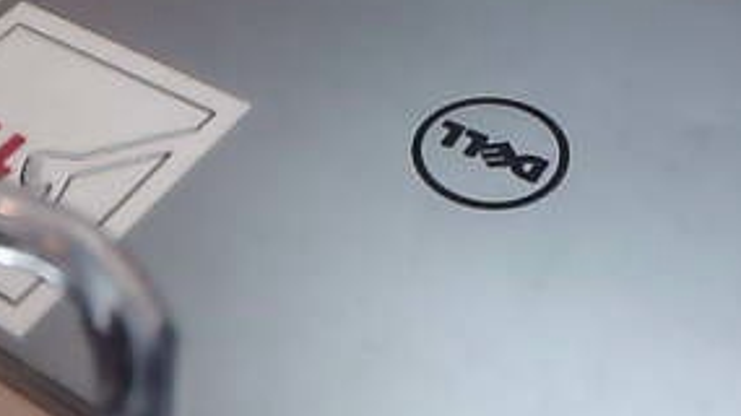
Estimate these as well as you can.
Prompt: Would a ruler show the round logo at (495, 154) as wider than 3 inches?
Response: no

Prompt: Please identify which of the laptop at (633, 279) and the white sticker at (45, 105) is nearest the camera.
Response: The laptop.

